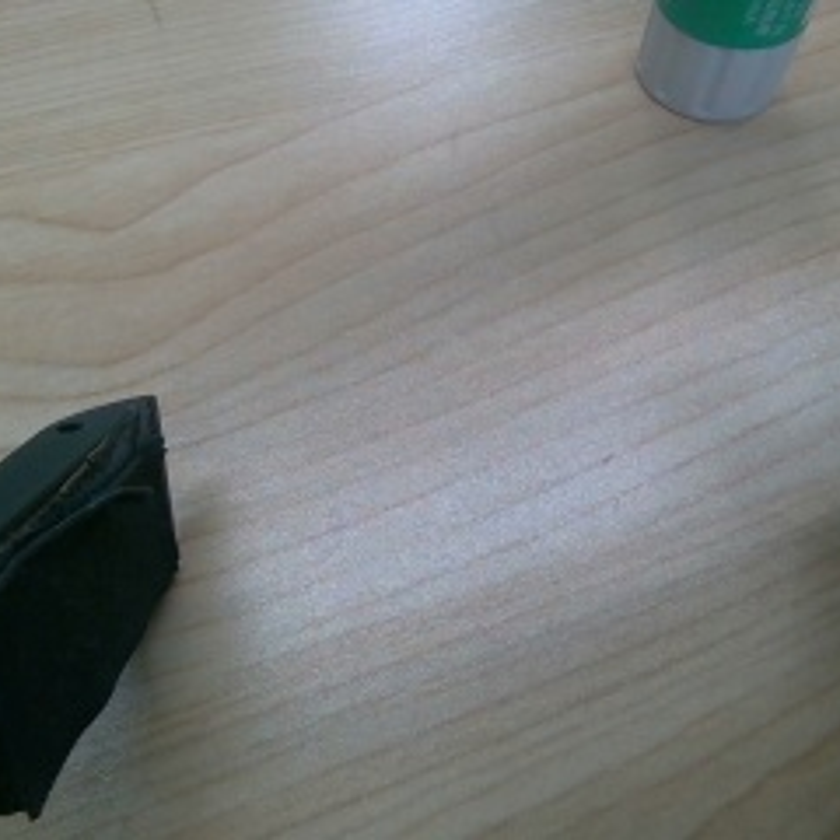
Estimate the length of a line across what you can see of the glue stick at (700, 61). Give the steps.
True span ≈ 2.4 cm
Endpoints: (638, 61), (789, 61)
Span in pixels = 789 − 638 = 151 px
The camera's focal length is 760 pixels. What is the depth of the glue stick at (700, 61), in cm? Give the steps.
Distance = focal length × true span / span in pixels = 760 × 2.4 / 151 = 12.1 cm
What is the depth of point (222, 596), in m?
0.096
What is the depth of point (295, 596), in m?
0.096
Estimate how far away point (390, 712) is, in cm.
9.0
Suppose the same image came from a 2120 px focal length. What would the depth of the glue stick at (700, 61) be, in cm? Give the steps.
Distance = focal length × true span / span in pixels = 2120 × 2.4 / 151 = 33.7 cm
